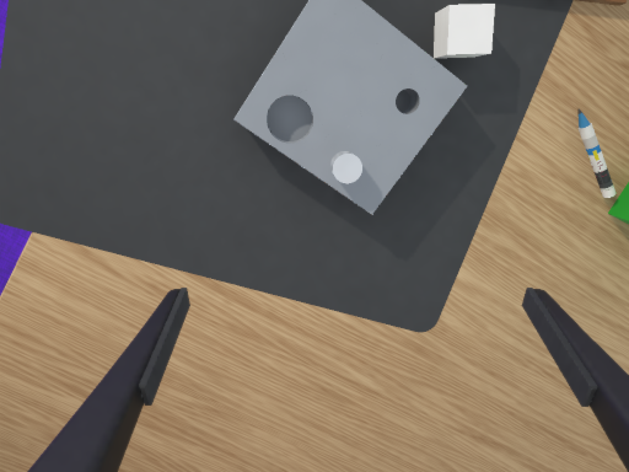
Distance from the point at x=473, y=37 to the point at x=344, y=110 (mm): 109 millimetres
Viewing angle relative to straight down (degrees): 17 deg
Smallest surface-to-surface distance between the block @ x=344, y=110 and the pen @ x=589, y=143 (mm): 111 millimetres
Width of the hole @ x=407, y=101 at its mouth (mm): 19 millimetres
